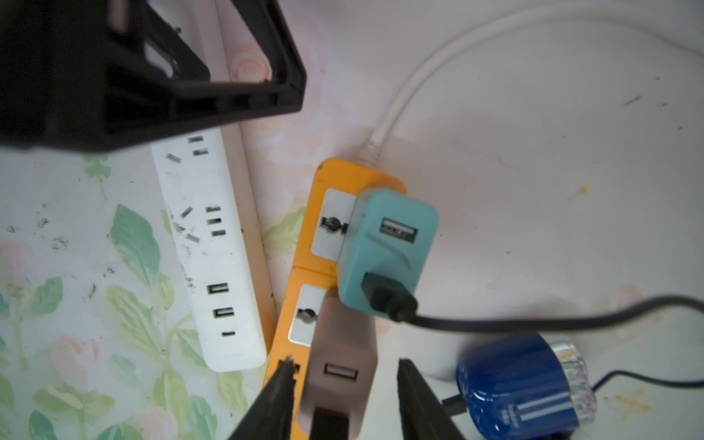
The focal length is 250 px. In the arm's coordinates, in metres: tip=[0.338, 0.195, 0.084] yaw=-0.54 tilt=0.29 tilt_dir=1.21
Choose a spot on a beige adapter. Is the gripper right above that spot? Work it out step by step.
Beige adapter: pixel (343, 358)
Where the gripper would land: (347, 371)
Offset right in the image ≈ -0.001 m
Offset up in the image ≈ 0.007 m
Image right, in the arm's axes = (cos(yaw), sin(yaw)) = (cos(-0.54), sin(-0.54)) = (0.858, -0.514)
Image up, in the arm's axes = (-sin(yaw), cos(yaw)) = (0.514, 0.858)
Move = offset right × image right + offset up × image up = -0.001 × (0.858, -0.514) + 0.007 × (0.514, 0.858) = (0.003, 0.007) m
New position = tip + move = (0.338, 0.195) + (0.003, 0.007) = (0.341, 0.202) m
Length of the move = √(0.003² + 0.007²) = 0.008 m
Lined up (within 0.02 m)? 0.008 < 0.02, so yes
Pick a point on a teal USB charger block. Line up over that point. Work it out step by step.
Teal USB charger block: pixel (392, 228)
Where the gripper would land: (347, 371)
Offset right in the image ≈ 0.018 m
Offset up in the image ≈ 0.050 m
Image right, in the arm's axes = (cos(yaw), sin(yaw)) = (cos(-0.54), sin(-0.54)) = (0.858, -0.514)
Image up, in the arm's axes = (-sin(yaw), cos(yaw)) = (0.514, 0.858)
Move = offset right × image right + offset up × image up = 0.018 × (0.858, -0.514) + 0.050 × (0.514, 0.858) = (0.041, 0.034) m
New position = tip + move = (0.338, 0.195) + (0.041, 0.034) = (0.379, 0.229) m
Length of the move = √(0.041² + 0.034²) = 0.053 m
Lined up before the move (within 0.02 m)? 0.053 ≥ 0.02, so no
